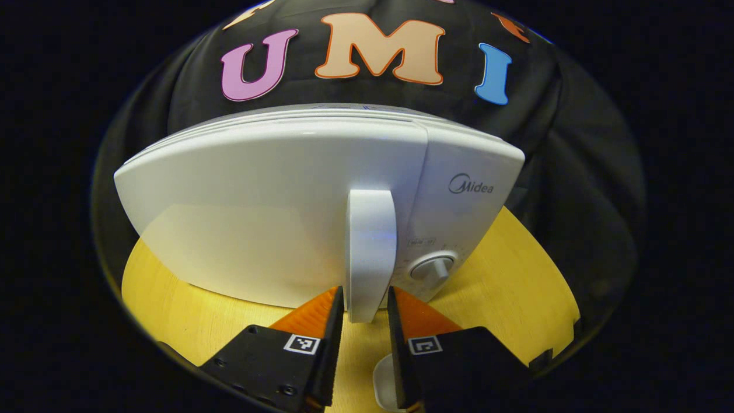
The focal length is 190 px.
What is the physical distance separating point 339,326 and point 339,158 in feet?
0.352

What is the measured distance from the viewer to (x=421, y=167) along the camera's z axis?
3.07 inches

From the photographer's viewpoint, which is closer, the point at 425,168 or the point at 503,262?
the point at 425,168

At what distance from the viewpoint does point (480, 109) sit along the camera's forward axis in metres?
0.433

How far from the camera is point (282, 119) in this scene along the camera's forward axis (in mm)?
80

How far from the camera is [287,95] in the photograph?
0.409 metres

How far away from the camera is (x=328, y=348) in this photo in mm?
59

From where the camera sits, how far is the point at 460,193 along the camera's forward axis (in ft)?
0.295

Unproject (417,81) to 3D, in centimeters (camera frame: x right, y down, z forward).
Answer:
(13.7, -39.1, 39.1)

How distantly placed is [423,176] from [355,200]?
1.30 inches

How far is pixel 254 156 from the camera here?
0.229ft

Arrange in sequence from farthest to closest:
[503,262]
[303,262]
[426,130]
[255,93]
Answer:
1. [255,93]
2. [503,262]
3. [303,262]
4. [426,130]

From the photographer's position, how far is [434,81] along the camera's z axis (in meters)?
0.388

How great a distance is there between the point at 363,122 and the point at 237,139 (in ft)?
0.188

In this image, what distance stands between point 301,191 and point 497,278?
35.3cm

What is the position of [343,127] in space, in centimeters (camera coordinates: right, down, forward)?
(-0.9, -3.6, 6.8)

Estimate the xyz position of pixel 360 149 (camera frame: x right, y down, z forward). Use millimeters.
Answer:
(-2, -26, 71)

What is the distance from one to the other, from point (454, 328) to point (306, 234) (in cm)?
10.2

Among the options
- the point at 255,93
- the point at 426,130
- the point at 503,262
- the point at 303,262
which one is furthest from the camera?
the point at 255,93

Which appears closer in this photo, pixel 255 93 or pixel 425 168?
pixel 425 168

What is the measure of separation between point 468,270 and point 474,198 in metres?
0.258

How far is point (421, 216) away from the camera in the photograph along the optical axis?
0.098 m

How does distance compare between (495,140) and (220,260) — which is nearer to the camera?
(495,140)
